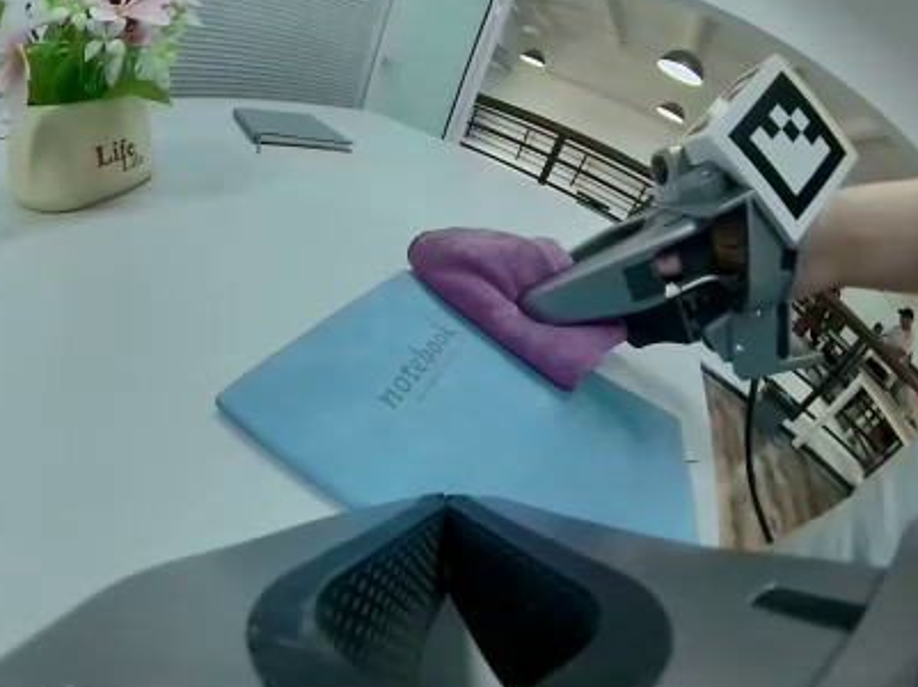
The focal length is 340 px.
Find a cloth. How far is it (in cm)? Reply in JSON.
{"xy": [493, 280], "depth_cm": 20.3}
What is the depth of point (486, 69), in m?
2.228
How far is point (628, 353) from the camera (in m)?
0.263
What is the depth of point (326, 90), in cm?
140.8
